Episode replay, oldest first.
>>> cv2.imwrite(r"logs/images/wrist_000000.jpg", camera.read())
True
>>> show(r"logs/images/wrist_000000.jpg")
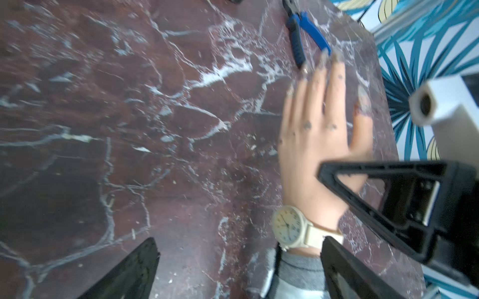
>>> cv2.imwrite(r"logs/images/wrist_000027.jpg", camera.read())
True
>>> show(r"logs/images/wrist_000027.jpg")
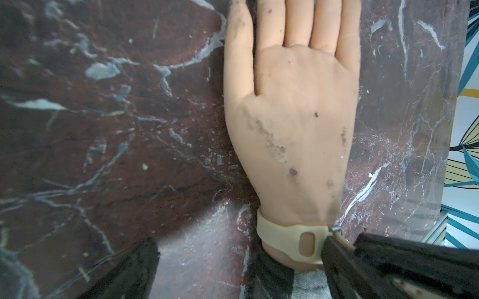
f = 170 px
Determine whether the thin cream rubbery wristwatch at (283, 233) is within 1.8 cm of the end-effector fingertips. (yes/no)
No.
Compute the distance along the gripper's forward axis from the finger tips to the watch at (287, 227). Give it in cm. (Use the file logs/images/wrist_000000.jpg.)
4.9
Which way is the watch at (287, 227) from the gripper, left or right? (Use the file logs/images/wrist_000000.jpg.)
right
